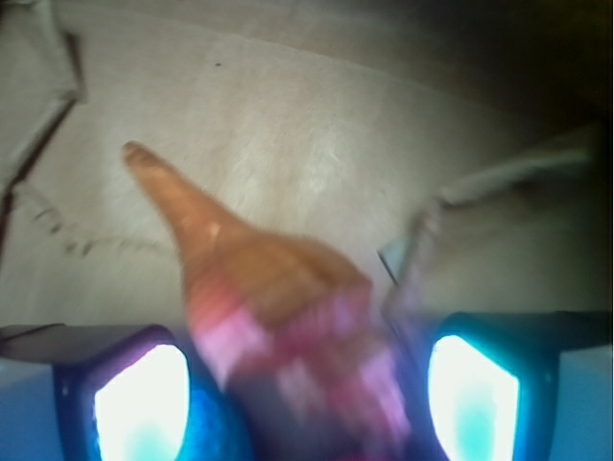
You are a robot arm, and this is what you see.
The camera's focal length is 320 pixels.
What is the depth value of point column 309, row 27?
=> ~8 centimeters
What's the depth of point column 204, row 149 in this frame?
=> ~8 centimeters
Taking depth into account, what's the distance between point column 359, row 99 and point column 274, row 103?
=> ~2 centimeters
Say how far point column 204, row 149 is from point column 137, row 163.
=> ~2 centimeters
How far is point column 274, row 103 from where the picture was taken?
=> ~8 centimeters
